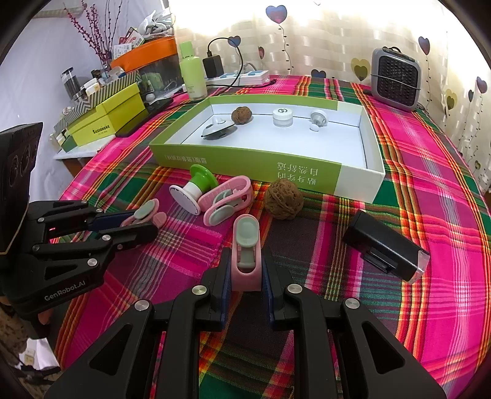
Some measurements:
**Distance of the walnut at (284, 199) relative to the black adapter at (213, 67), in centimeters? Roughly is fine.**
approximately 48 centimeters

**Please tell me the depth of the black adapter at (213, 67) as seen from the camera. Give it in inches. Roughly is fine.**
approximately 16 inches

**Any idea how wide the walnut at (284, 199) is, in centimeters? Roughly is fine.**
approximately 3 centimeters

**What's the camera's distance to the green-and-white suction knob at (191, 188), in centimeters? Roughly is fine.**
approximately 15 centimeters

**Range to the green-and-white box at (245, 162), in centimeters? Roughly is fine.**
approximately 16 centimeters

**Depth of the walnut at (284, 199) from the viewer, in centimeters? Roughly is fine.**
approximately 13 centimeters

